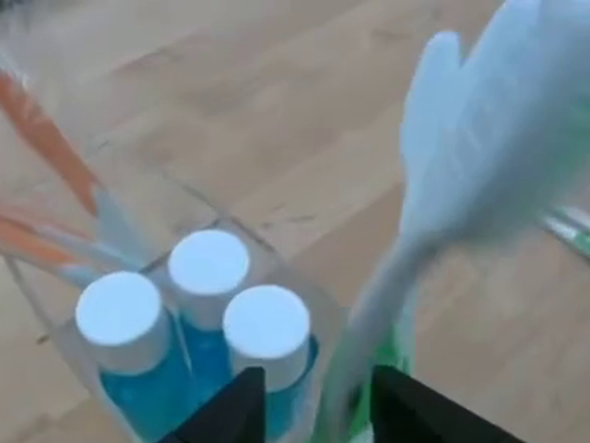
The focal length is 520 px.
Point to any tubes, then give the depth in inches. -> (207, 296), 5.2 inches
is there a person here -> no
